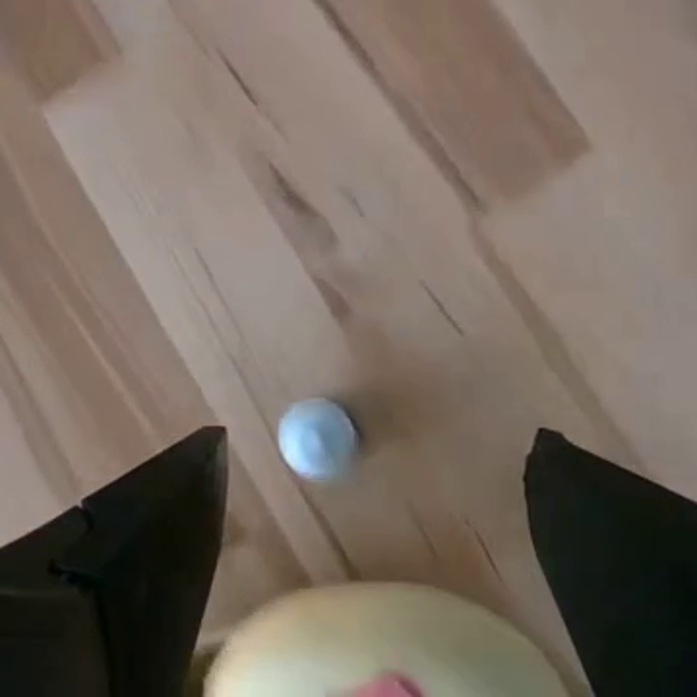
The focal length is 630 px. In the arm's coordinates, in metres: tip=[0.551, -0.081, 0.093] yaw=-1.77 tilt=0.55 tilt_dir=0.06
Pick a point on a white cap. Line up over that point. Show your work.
White cap: pixel (316, 436)
Going straight down, the gripper lands at: (405, 466)
Error right in the image: about -0.020 m
Error up in the image: about 0.006 m
Image right, in the arm's axes = (cos(yaw), sin(yaw)) = (cos(-1.77), sin(-1.77)) = (-0.198, -0.980)
Image up, in the arm's axes = (-sin(yaw), cos(yaw)) = (0.980, -0.198)
Move = error right * image right + error up * image up = -0.020 * (-0.198, -0.980) + 0.006 * (0.980, -0.198) = (0.010, 0.018) m
New position = tip + move = (0.551, -0.081) + (0.010, 0.018) = (0.561, -0.063) m
Length of the move = sqrt(0.010^2 + 0.018^2) = 0.021 m
Lined up before the move (within 0.02 m)? 0.021 >= 0.02, so no
